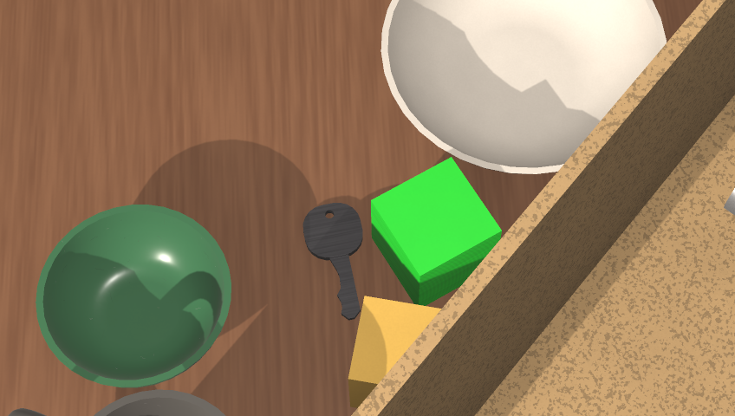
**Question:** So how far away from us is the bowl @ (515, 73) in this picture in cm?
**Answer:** 65.8 cm.

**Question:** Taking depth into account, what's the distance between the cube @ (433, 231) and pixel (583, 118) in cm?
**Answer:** 10.5 cm.

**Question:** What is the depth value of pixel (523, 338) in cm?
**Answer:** 57.1 cm.

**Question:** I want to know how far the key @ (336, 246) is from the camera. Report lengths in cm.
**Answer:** 62.4 cm.

